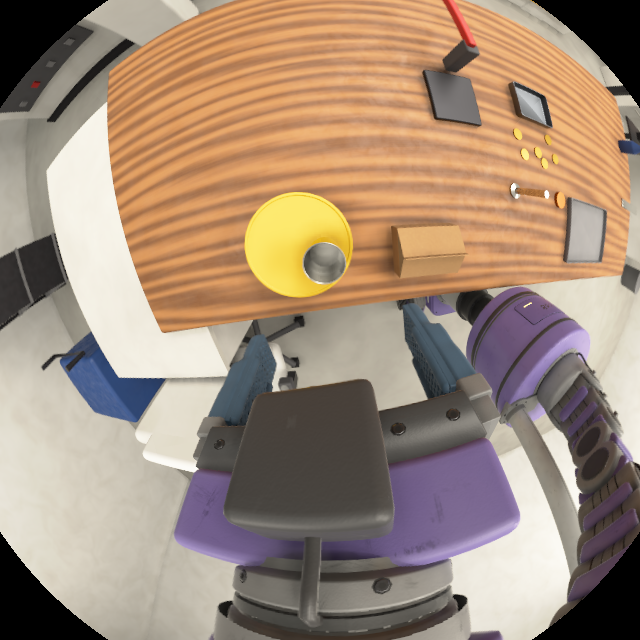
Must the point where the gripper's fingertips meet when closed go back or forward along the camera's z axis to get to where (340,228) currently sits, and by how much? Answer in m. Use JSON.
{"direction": "forward", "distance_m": 0.235}

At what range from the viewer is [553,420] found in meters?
0.30

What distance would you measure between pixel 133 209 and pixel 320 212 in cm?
57.2

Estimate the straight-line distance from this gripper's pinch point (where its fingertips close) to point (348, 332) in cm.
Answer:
143.5

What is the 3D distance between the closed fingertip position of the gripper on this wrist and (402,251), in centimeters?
37.5

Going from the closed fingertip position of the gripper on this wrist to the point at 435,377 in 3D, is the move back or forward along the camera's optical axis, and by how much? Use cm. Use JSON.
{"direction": "back", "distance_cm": 6.9}

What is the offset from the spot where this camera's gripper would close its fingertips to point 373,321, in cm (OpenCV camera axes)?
(35.0, -0.2, 137.4)

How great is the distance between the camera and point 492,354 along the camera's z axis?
478mm

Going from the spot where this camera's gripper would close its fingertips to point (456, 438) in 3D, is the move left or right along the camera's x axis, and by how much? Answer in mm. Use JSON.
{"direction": "right", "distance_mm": 27}

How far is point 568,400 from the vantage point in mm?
274

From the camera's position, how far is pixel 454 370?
0.08m

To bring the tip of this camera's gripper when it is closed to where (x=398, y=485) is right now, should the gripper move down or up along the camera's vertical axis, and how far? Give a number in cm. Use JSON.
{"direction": "down", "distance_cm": 2.9}

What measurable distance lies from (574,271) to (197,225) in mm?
1322

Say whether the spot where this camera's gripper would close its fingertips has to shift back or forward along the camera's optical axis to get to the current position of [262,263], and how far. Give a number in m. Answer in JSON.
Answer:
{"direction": "forward", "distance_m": 0.270}

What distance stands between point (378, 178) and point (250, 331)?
1371 millimetres

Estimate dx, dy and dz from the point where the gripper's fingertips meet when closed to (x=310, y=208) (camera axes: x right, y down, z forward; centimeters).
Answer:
(-2.7, -20.9, 21.9)

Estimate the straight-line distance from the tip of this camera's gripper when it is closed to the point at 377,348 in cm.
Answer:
154.9

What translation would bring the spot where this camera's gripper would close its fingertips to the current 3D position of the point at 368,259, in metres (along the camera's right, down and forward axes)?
(0.108, -0.160, 0.388)

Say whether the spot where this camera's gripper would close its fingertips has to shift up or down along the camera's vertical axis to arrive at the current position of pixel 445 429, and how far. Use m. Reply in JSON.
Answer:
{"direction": "down", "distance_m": 0.020}

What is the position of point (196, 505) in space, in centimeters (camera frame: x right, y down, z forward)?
(-3.7, 5.6, 4.7)
